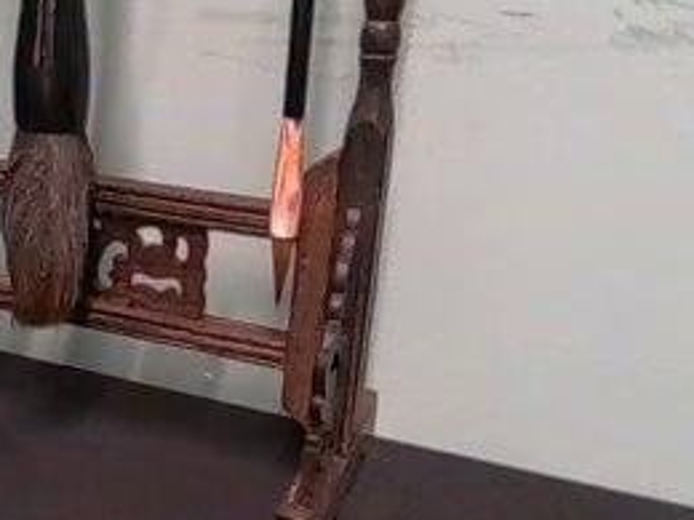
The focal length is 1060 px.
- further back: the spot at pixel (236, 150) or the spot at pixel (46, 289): The spot at pixel (236, 150)
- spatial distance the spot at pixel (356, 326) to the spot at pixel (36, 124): 4.8 inches
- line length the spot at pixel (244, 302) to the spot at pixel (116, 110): 3.6 inches
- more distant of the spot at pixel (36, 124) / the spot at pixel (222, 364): The spot at pixel (222, 364)
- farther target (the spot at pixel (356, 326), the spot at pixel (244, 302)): The spot at pixel (244, 302)
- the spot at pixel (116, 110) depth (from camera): 16.1 inches
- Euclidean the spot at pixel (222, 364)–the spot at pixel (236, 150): 3.6 inches
